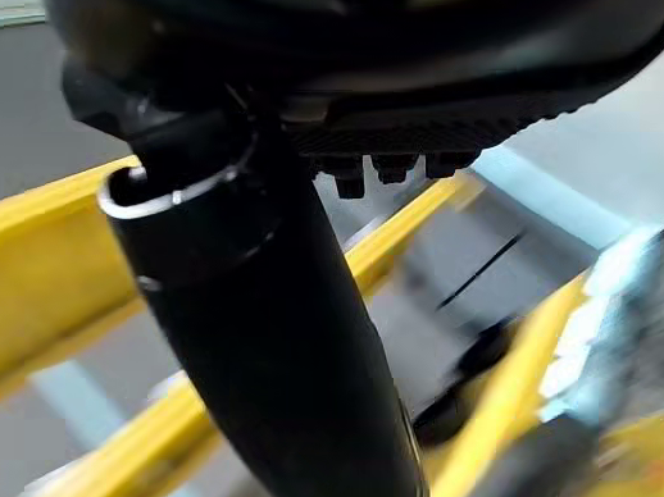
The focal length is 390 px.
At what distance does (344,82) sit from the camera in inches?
2.17

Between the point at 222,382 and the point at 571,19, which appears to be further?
the point at 222,382

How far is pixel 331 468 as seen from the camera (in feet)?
0.27

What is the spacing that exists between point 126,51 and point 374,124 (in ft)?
0.12

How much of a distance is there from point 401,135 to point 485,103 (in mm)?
16

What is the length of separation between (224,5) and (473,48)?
3.2 centimetres

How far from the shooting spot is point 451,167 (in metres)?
0.10

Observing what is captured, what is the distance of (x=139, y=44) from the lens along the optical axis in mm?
52

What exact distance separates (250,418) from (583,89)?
79mm

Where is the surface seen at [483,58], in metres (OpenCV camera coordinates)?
(0.021, -0.026, 0.052)

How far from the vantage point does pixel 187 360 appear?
6.9cm

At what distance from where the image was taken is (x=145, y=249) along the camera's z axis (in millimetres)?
61

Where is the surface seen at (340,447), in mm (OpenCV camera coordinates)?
(2, 40, 79)

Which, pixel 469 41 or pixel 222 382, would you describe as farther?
pixel 222 382

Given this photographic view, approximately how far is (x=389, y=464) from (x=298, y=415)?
0.085ft

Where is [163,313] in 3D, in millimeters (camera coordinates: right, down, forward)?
(-28, 11, 66)

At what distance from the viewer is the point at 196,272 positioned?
6.2 cm

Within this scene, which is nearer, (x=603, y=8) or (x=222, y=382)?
(x=603, y=8)

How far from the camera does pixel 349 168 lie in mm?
109

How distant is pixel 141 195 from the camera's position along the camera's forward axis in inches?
2.52
